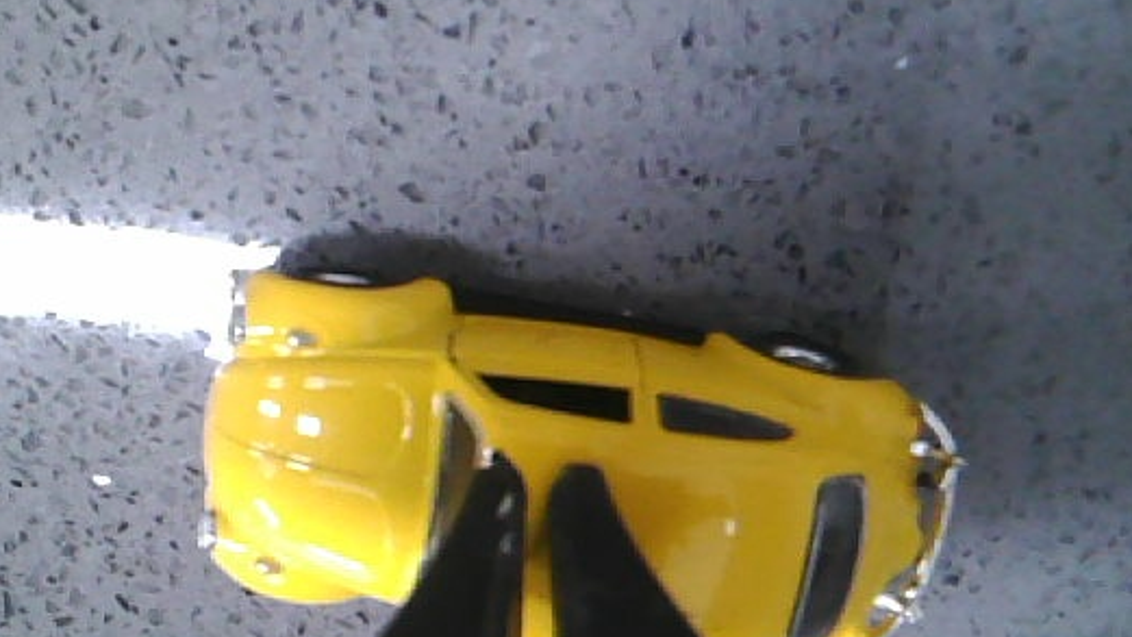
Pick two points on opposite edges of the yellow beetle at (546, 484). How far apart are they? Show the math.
Real size: about 10.3 cm
Opposite edges: (207, 427), (937, 550)
Size in the image = sqrt((937 - 207)^2 + (550 - 427)^2) = 740 px
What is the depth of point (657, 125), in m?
0.158
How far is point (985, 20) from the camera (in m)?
0.156
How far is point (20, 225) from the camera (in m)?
0.162
